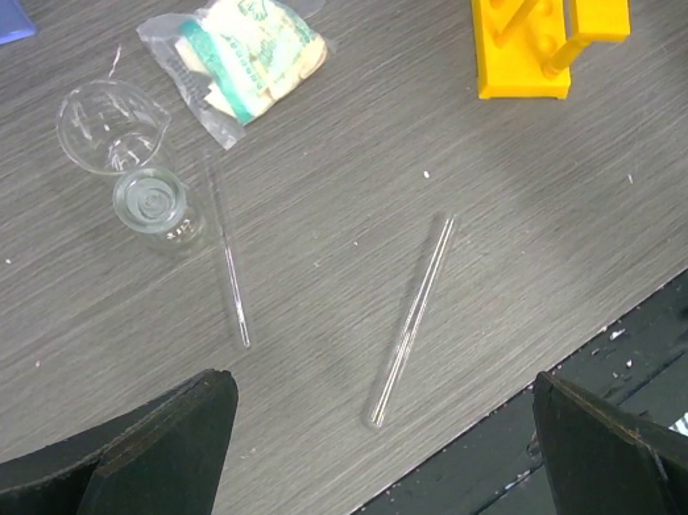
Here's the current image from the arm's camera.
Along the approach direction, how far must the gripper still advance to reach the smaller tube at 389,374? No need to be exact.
Something like 14 centimeters.

